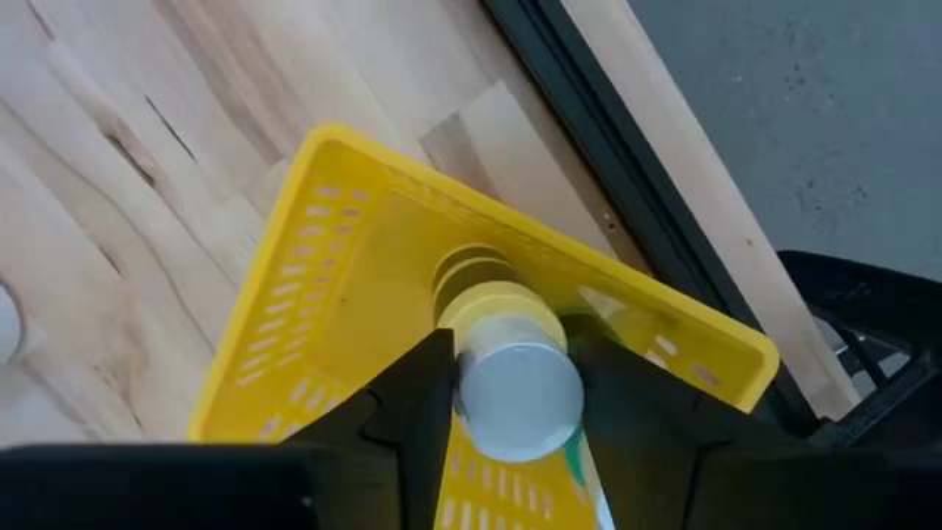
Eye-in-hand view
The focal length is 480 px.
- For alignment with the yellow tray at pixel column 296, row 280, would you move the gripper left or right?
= left
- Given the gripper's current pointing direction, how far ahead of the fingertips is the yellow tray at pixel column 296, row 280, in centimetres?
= 5.4
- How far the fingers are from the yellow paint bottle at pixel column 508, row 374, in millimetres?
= 19
